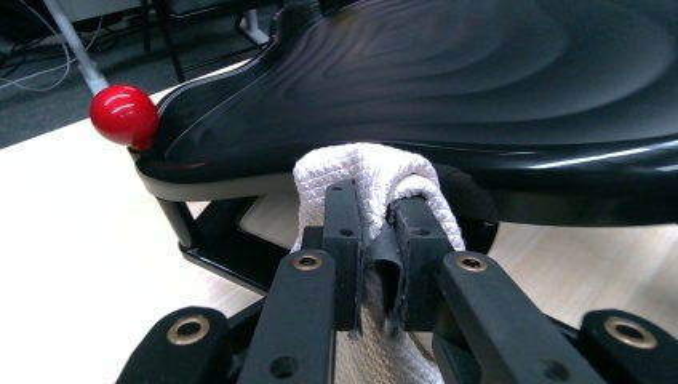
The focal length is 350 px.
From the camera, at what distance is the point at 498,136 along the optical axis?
13.4 centimetres

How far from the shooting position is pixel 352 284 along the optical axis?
8.0cm

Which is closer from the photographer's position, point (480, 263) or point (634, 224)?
point (480, 263)

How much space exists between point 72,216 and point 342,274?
324mm

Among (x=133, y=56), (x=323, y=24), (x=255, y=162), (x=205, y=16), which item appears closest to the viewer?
(x=255, y=162)

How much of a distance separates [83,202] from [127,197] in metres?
0.037

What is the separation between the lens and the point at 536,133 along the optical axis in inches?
5.14

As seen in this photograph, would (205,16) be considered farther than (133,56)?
No

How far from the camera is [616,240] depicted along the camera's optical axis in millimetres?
312

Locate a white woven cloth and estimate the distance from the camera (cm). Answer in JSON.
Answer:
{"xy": [368, 172], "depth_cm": 10.6}

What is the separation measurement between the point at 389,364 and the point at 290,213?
0.228m

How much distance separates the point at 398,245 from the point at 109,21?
2.037 metres

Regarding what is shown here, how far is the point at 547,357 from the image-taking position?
0.049m

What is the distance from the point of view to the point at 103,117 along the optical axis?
0.173m

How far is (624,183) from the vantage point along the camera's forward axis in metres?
0.111

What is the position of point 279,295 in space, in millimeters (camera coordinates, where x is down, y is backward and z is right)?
(19, -63, -10)

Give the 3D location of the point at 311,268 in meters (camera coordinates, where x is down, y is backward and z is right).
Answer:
(0.015, -0.070, -0.005)

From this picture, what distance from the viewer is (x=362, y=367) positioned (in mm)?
95
